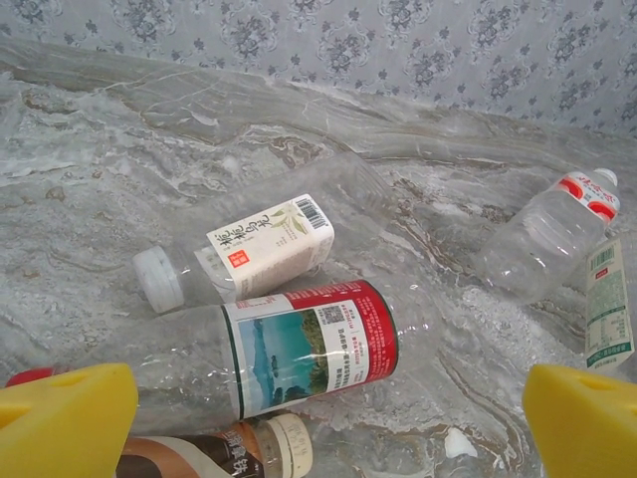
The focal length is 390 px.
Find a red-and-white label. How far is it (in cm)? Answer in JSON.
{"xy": [578, 184], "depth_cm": 35.8}
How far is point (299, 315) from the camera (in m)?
0.211
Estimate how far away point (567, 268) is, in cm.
32.0
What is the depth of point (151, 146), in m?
0.355
